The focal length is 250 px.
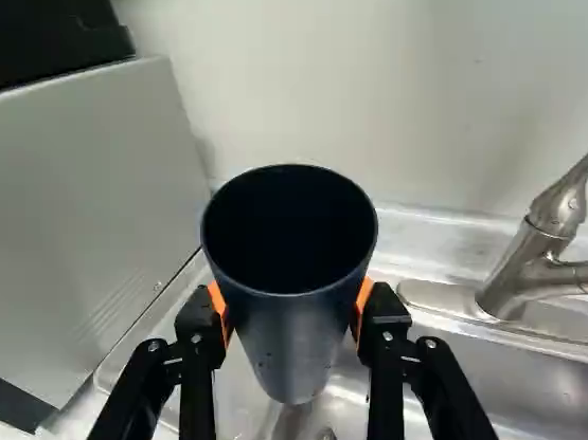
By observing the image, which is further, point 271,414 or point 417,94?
point 417,94

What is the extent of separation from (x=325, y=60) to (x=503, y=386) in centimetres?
53.9

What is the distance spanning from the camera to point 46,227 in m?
0.233

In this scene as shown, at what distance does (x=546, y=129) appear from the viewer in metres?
0.315

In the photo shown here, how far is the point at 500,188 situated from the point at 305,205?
0.369m

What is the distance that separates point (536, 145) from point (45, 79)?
0.556 meters

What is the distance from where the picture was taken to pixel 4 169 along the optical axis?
0.200 m

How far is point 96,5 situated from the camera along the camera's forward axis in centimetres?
28.6

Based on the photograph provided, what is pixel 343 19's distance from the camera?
12.41 inches

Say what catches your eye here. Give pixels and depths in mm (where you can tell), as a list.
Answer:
- shallow tray (123, 359)
- microwave (69, 206): 250 mm
- dark grey cup (296, 333)

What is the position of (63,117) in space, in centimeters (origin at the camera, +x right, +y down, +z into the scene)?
(-21.9, -9.7, 23.5)

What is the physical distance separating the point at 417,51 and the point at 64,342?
1.709 ft

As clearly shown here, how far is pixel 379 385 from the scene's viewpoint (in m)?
0.099

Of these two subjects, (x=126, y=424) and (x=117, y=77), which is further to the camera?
(x=117, y=77)

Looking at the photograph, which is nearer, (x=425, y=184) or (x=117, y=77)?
(x=117, y=77)

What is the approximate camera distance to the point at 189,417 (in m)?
0.087

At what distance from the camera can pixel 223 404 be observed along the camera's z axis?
289 millimetres

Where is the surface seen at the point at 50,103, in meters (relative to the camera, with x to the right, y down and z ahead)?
(-0.222, -0.106, 0.225)
